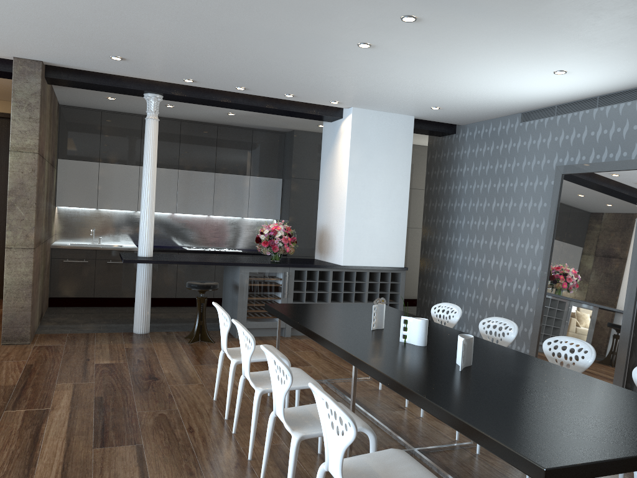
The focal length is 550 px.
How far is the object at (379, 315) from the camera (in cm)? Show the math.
Endpoints: (379, 297), (377, 329)
Real size ≈ 24.1 cm
Size in pixels = √((379 - 377)² + (329 - 297)²) = 32 px
Depth = focal length · real size / size in pixels = 550 · 24.1 / 32 = 414.2 cm
